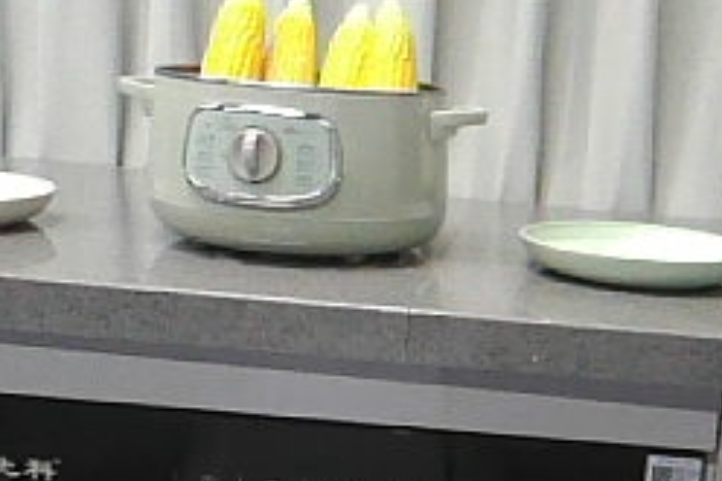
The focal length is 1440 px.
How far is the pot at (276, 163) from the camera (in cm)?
119.8
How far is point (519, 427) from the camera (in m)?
1.06
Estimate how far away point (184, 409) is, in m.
1.06
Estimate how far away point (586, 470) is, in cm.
107.0
